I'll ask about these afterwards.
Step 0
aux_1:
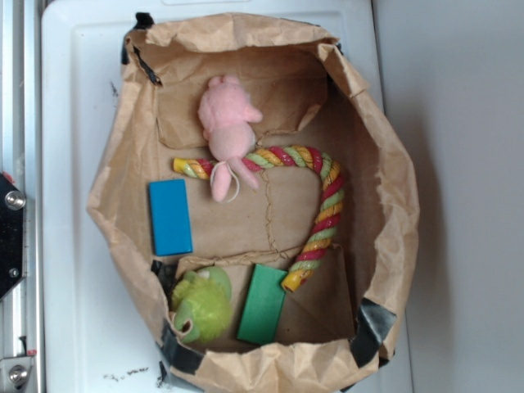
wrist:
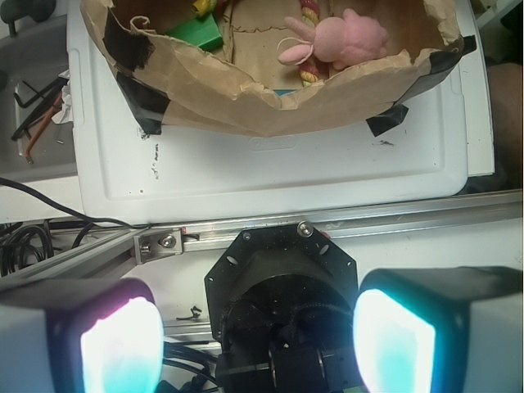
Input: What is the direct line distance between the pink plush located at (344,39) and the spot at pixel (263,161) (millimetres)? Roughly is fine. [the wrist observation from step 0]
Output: 126 mm
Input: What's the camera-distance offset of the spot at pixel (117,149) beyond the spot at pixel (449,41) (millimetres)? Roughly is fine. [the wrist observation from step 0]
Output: 115 mm
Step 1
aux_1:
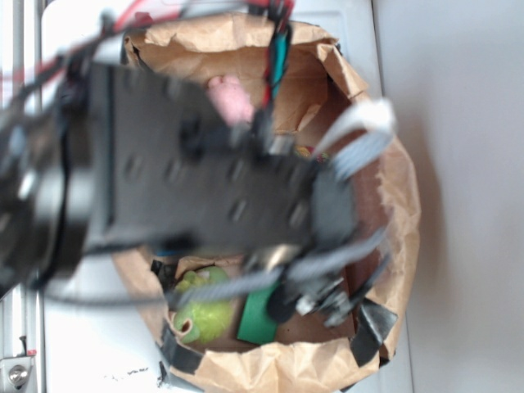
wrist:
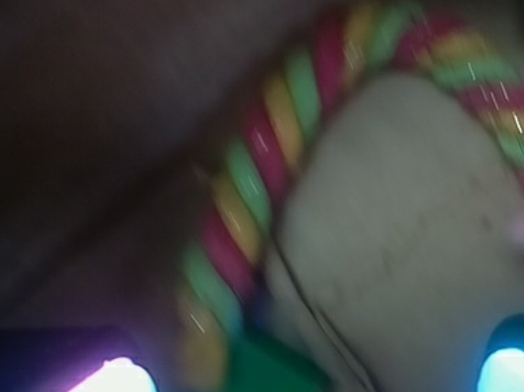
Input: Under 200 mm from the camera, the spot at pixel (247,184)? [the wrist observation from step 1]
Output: yep
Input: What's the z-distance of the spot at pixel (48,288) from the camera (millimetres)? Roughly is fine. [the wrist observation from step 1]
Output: 136 mm
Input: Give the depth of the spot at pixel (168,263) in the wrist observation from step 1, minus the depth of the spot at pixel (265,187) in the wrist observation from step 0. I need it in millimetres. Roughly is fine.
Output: -130 mm
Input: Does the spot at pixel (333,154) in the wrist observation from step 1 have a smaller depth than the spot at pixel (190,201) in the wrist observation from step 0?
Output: yep
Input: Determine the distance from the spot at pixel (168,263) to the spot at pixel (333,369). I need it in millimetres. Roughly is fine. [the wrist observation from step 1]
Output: 54 mm
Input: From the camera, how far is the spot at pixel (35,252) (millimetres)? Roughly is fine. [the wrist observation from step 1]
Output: 137 mm
